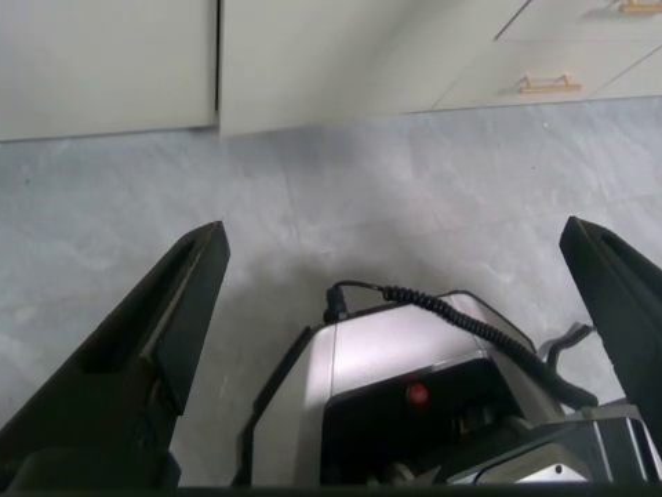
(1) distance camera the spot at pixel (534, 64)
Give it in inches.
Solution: 30.3in.
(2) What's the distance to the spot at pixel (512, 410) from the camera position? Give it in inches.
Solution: 24.0in.
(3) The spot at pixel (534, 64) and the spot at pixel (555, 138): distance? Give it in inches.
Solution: 13.6in.
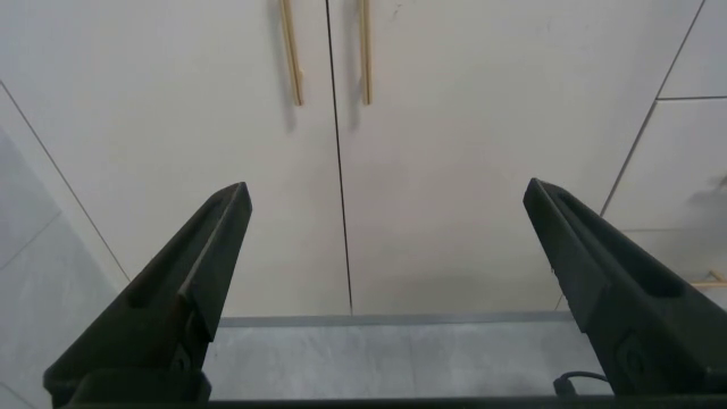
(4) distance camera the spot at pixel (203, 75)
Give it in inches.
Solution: 17.0in.
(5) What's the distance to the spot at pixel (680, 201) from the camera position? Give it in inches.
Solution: 21.9in.
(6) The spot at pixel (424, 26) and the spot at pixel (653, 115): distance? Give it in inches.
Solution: 12.9in.
